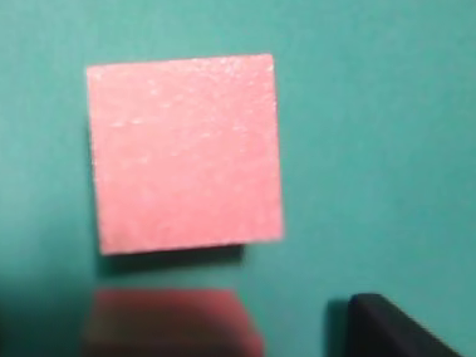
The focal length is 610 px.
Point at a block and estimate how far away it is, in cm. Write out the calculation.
Position in the image: (185, 130)
Opposite edges: (179, 61), (192, 246)
Span in pixels = √((192 − 179)² + (246 − 61)²) = 185 px
Physical span ≈ 3.0 cm
Depth = focal length × physical span / span in pixels = 610 × 3.0 / 185 = 9.9 cm
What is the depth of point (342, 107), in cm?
12.8
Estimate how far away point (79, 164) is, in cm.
12.5
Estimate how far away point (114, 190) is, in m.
0.098
